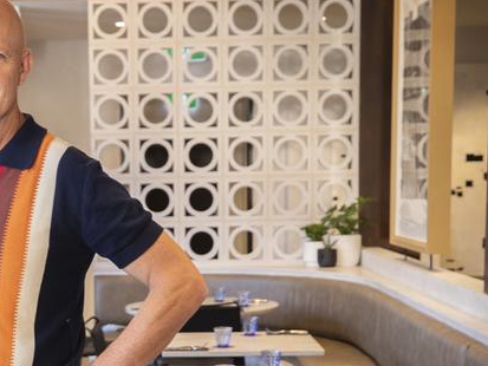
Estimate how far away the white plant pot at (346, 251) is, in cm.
692.6
